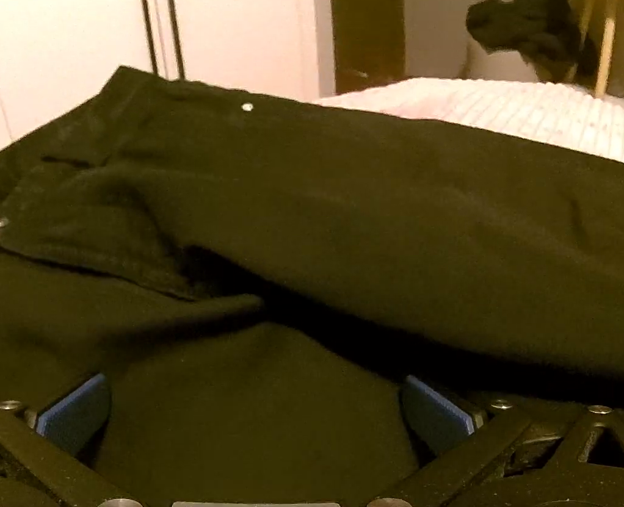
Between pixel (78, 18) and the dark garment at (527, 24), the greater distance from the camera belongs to the dark garment at (527, 24).
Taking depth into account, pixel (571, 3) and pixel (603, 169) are 1.711 meters apart.
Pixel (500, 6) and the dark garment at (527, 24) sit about 0.156 meters from each other.
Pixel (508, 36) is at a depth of 1.440 meters.
